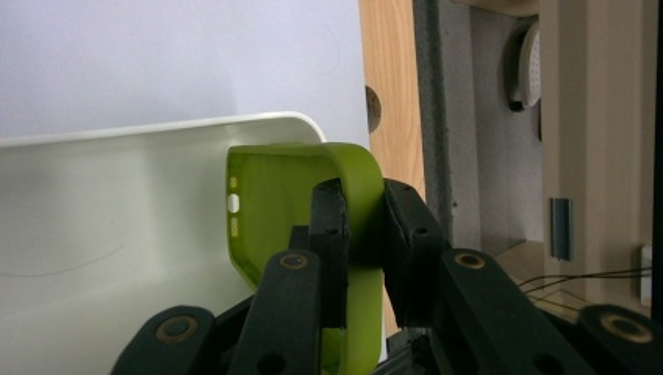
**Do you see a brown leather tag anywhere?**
No.

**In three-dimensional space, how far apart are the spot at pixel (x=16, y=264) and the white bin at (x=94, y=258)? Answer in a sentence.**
Going straight from the spot at pixel (x=16, y=264) to the white bin at (x=94, y=258) covers 0.034 m.

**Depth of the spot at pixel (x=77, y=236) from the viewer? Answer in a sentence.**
The picture puts the spot at pixel (x=77, y=236) at a depth of 0.193 m.

